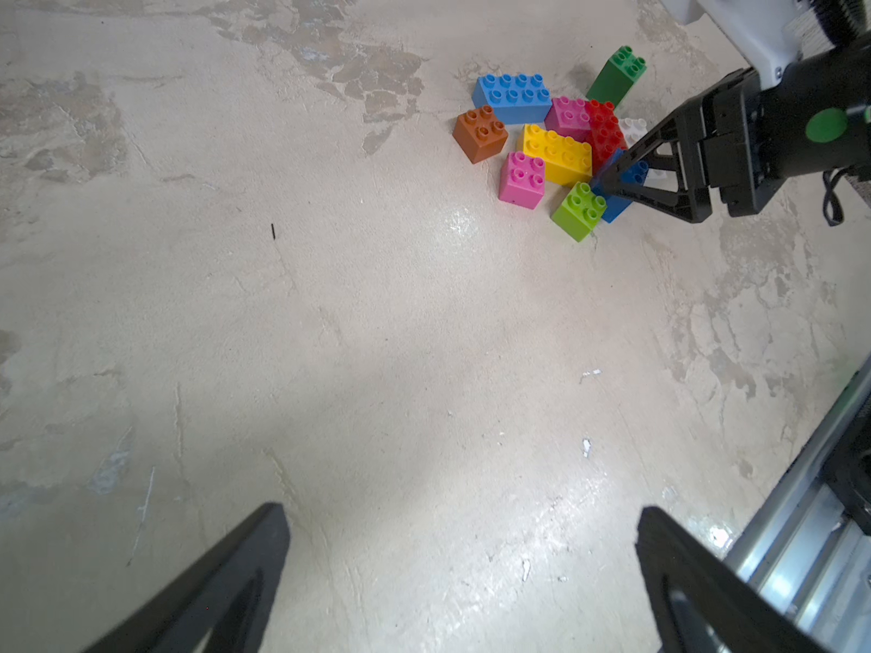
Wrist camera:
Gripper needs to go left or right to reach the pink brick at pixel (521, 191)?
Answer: Right.
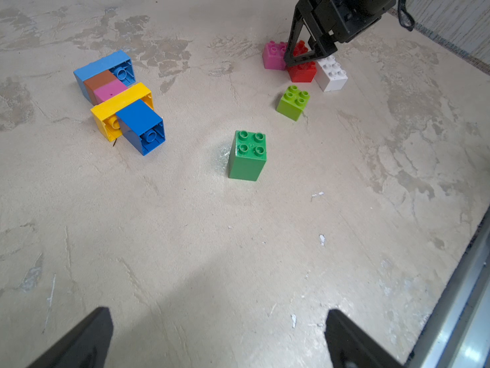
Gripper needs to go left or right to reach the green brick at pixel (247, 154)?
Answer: Right.
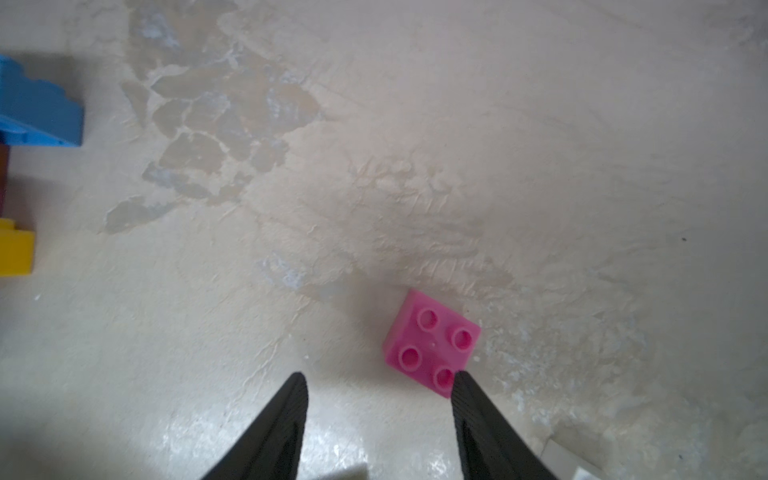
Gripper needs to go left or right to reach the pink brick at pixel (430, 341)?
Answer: Right.
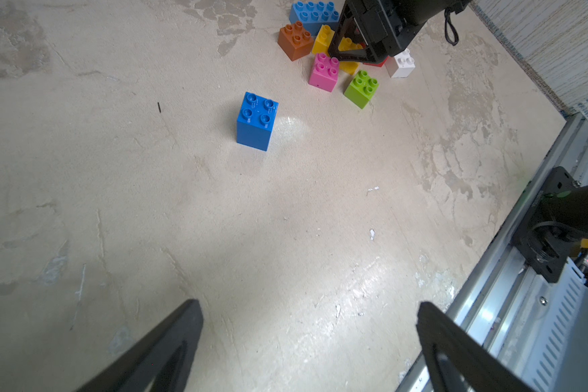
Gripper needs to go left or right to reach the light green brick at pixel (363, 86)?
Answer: Right.
